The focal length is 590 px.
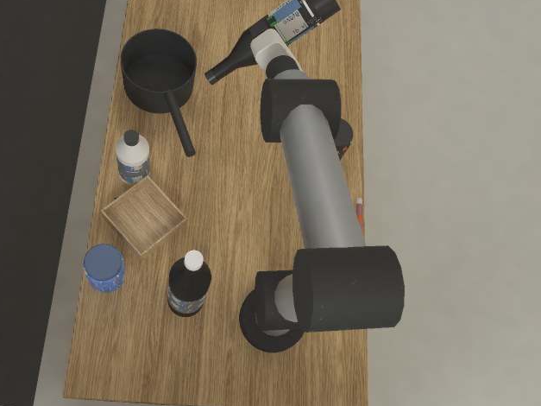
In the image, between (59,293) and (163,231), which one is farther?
(59,293)

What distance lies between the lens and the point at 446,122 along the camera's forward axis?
7.918 ft

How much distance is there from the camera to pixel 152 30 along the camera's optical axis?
4.411 ft

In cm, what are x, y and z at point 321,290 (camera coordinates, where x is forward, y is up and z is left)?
(70.4, -10.4, -6.0)

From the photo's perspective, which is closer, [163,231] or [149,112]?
[163,231]

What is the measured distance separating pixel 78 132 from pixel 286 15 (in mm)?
1124

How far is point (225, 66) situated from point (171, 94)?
149mm

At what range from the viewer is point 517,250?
7.399 ft

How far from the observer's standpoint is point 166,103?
128.8cm

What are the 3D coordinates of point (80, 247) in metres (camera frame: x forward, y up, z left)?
(1.968, -0.150, 0.638)

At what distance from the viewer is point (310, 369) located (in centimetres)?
122.3

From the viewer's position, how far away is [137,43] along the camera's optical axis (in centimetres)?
135.9

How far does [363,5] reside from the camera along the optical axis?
2561 mm

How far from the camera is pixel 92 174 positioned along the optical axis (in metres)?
2.07

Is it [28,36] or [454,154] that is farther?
[454,154]

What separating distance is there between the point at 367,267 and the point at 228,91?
81.3 centimetres

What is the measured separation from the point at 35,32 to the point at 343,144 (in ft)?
2.52
